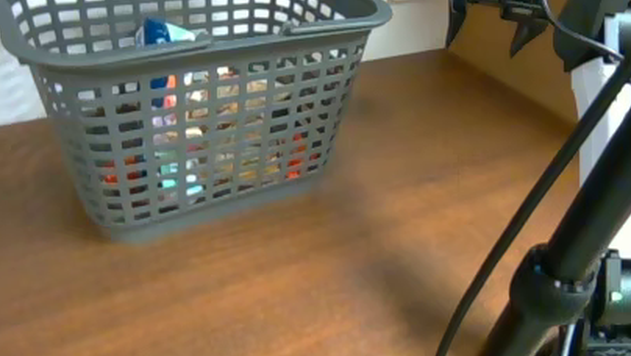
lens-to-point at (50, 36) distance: 67.6 cm
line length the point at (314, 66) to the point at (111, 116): 23.6 cm
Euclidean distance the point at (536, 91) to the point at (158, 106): 89.6 cm
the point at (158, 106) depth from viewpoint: 56.0 cm
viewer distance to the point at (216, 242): 67.1 cm
